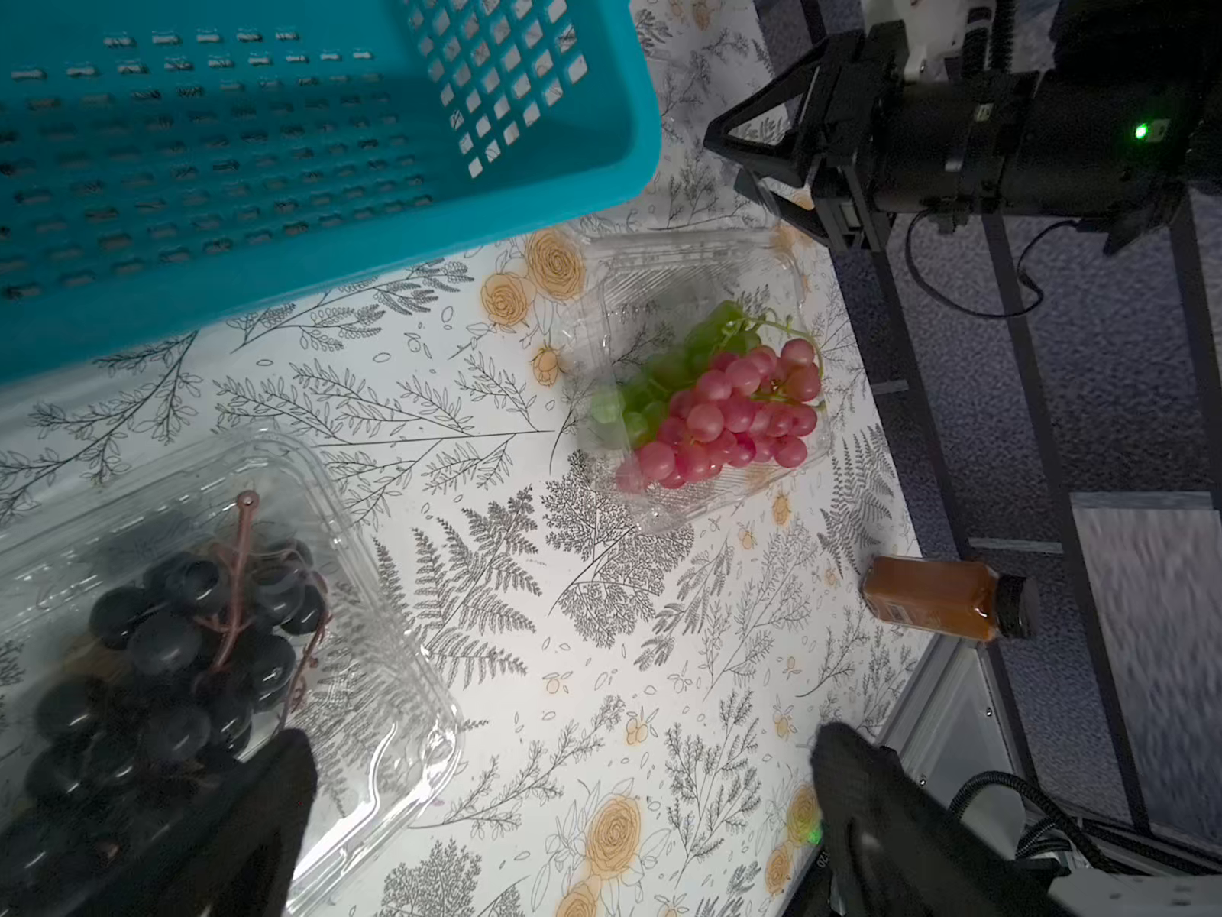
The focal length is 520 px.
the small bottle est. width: 5 centimeters.
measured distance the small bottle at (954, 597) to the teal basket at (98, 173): 54 centimeters.
